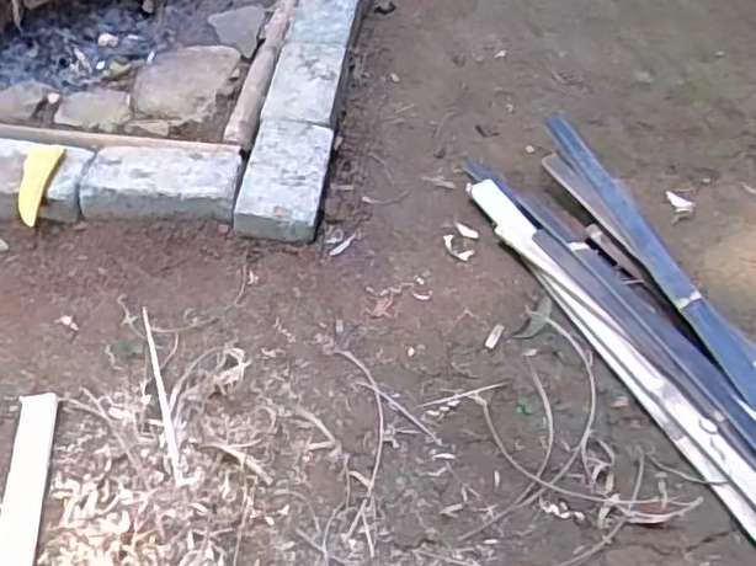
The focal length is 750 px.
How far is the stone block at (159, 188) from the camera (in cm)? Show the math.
Edges: (80, 182), (238, 184)
Actual span ≈ 21.7 cm
Span in the image = √((238 - 80)² + (184 - 182)²) = 158 px
Distance from the camera = focal length · actual span / span in the image = 750 · 21.7 / 158 = 103.0 cm
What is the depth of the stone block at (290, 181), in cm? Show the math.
Edges: (294, 121), (271, 239)
Actual span ≈ 16.9 cm
Span in the image = √((294 - 271)² + (239 - 121)²) = 120 px
Distance from the camera = focal length · actual span / span in the image = 750 · 16.9 / 120 = 105.6 cm
